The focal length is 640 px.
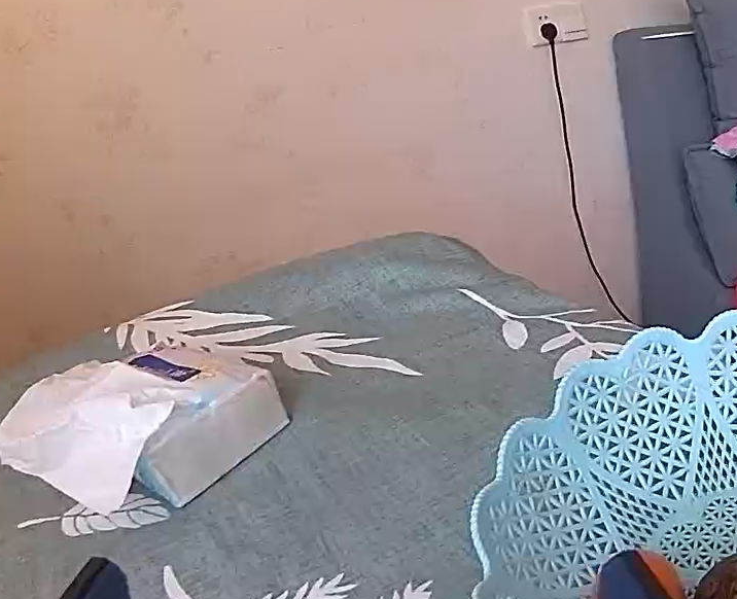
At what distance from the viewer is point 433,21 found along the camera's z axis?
1.19 metres

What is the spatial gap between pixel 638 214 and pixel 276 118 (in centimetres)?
92.9

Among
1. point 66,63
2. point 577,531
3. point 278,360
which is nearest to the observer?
point 577,531

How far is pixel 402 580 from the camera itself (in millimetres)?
258

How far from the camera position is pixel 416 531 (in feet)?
0.93

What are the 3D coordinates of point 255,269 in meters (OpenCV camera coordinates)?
(-0.209, -0.059, 1.169)

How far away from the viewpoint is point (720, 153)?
4.110ft

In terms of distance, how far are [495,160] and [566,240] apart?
0.29 m

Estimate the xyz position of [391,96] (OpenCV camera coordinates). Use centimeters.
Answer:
(4.5, -39.9, 119.6)

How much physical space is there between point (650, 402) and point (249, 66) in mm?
992

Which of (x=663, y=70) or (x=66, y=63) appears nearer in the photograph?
(x=66, y=63)

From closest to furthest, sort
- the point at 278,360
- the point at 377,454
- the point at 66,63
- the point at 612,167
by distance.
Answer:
1. the point at 377,454
2. the point at 278,360
3. the point at 66,63
4. the point at 612,167

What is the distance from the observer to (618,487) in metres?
0.25

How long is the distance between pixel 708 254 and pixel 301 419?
128.7 cm

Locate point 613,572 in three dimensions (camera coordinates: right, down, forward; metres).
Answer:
(0.045, 0.048, 0.101)

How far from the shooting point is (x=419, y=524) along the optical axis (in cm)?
28.7

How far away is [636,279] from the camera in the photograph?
1589 millimetres

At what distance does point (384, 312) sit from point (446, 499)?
22.0cm

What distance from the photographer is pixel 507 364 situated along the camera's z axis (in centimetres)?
39.4

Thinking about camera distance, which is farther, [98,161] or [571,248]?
[571,248]

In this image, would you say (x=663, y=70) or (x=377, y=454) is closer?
(x=377, y=454)

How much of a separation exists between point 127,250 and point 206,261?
14.7cm

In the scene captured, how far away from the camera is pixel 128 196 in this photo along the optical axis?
104.0cm
